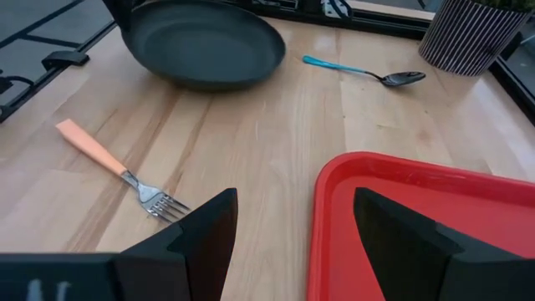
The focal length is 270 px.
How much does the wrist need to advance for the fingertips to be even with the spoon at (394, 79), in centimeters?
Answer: 33.6 cm
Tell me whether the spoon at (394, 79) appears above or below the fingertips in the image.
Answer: Above
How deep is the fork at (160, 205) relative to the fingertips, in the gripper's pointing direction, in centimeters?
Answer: 12.7 cm
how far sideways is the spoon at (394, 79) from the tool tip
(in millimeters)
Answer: 187 mm to the right
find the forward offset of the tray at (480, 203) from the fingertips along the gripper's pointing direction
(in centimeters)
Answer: 15.8 cm
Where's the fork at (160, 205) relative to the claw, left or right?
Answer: Left
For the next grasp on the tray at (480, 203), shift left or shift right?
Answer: Right
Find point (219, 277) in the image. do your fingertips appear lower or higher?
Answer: Higher
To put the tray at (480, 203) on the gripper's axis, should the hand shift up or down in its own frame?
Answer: Down
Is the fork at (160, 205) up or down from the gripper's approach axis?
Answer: Down
